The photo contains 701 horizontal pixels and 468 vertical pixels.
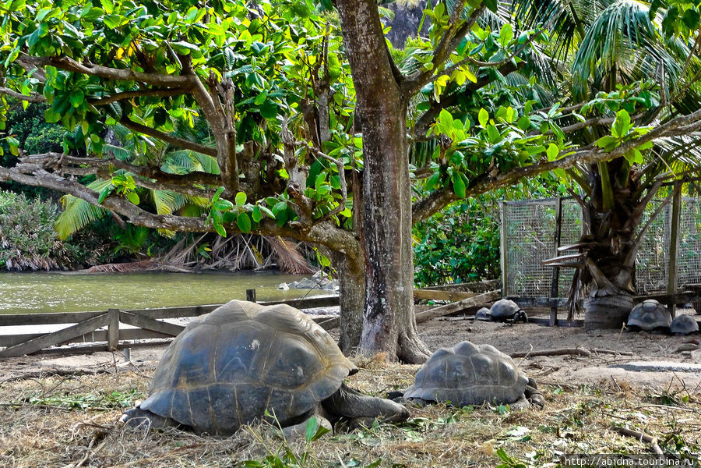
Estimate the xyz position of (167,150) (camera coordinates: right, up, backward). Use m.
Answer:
(-7.68, 3.47, -26.81)

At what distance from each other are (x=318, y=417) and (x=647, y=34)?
634 cm

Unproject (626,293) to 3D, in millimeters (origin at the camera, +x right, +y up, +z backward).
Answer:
(3953, -853, -9172)

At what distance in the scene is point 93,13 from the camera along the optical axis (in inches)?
165

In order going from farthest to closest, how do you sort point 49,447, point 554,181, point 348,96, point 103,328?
1. point 554,181
2. point 103,328
3. point 348,96
4. point 49,447

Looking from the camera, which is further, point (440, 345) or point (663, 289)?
point (663, 289)

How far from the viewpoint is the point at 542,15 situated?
7926 mm

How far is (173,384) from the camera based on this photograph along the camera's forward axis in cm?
341

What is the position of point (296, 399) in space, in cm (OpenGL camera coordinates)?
(-28, -86, -334)

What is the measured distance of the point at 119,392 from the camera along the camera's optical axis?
4359 millimetres

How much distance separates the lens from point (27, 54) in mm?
4676

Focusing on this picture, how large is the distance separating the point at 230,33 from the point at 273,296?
41.8 feet

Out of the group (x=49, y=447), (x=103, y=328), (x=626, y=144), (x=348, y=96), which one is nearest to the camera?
(x=49, y=447)

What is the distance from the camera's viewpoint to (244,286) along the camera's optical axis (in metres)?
21.0

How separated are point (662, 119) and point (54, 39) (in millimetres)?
7627

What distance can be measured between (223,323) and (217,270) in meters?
24.9

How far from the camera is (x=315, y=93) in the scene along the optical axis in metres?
6.15

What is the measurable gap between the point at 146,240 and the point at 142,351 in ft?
74.8

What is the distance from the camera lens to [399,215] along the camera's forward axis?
5582 millimetres

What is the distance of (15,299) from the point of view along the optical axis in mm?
16031

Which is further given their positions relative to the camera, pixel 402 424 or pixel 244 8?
pixel 244 8

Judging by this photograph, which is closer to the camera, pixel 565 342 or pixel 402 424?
pixel 402 424

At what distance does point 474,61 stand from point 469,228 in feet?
26.5
